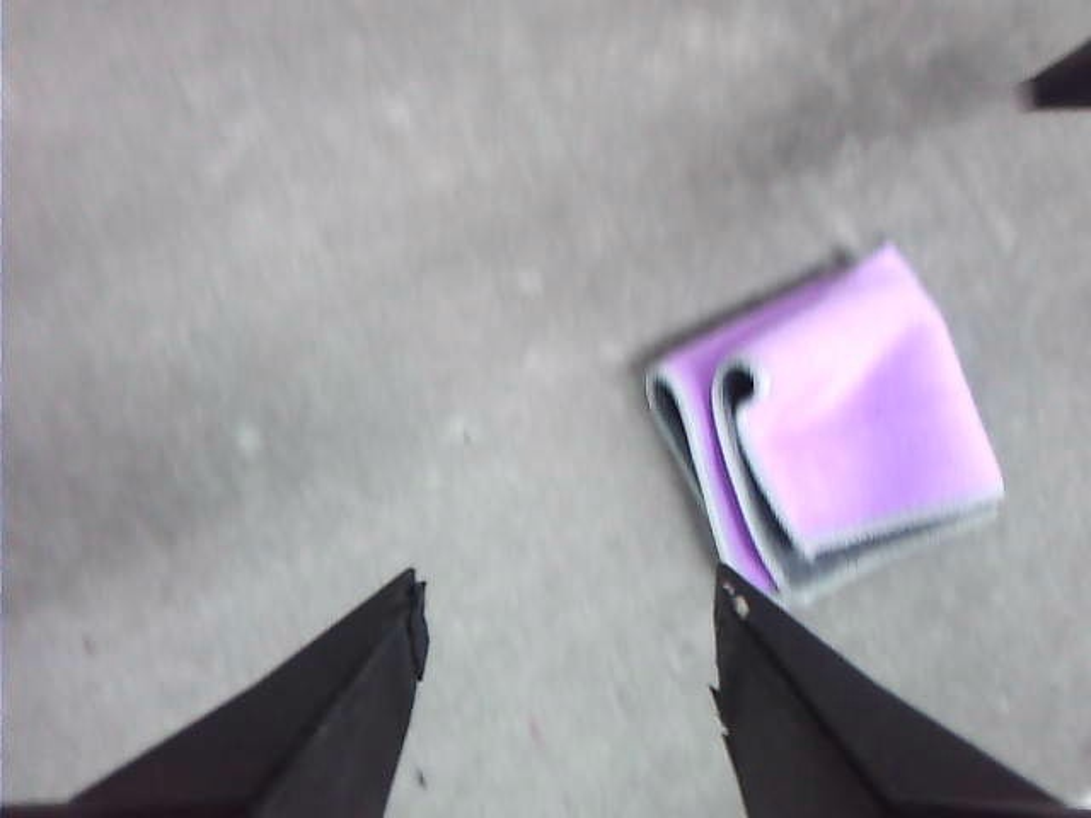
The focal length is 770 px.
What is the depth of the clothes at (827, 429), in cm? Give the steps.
Physical size ≈ 12.2 cm
Endpoints: (767, 302), (886, 555)
Size in pixels = sqrt((886 - 767)^2 + (555 - 302)^2) = 280 px
Distance = focal length * physical size / size in pixels = 770 * 12.2 / 280 = 33.5 cm
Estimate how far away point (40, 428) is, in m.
0.280
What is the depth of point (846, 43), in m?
0.394
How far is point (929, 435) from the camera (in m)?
0.349
